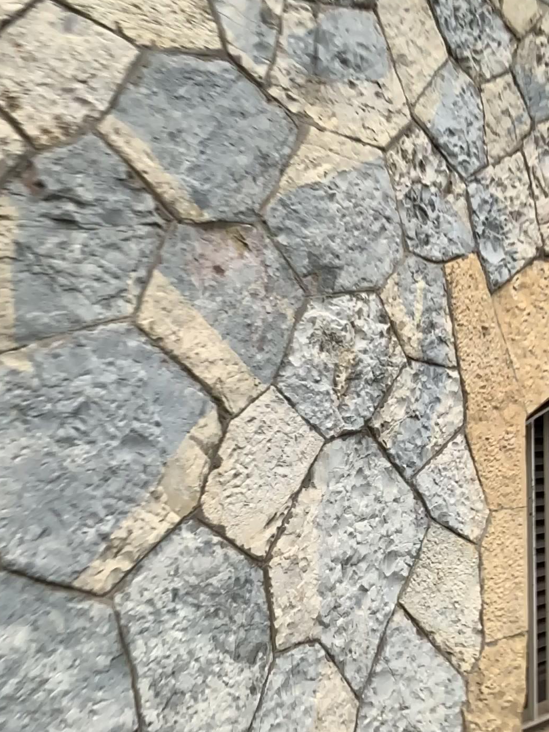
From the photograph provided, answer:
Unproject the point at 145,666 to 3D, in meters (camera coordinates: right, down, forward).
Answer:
(-0.24, 0.56, 1.62)

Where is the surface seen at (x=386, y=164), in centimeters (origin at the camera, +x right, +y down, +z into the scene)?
(29, -51, 213)

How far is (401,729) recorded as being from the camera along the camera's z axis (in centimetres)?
213

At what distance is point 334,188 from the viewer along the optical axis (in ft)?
6.55

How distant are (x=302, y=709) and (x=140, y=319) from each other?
0.93 m

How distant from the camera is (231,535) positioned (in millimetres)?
1770

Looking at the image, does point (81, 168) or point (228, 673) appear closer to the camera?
point (81, 168)

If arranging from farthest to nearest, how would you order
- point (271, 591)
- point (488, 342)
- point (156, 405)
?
point (488, 342) > point (271, 591) > point (156, 405)

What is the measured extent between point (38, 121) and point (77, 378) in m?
0.46

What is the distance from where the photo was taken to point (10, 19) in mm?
1431

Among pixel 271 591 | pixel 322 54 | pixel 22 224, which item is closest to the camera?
pixel 22 224

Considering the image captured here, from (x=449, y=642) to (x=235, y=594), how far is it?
0.76m

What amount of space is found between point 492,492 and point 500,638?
41cm

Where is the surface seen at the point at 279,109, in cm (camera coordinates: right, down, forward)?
(1, -58, 189)

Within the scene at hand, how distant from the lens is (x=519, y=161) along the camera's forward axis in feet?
8.50

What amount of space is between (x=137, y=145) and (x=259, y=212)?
0.34 meters

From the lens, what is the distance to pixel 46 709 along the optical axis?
1.48m

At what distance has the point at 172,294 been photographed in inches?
66.1

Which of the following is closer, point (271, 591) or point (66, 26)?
point (66, 26)

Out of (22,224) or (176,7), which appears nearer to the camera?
(22,224)

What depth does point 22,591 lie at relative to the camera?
1.45 m

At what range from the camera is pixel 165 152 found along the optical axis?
5.44 feet

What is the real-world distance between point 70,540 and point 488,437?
1.34 meters
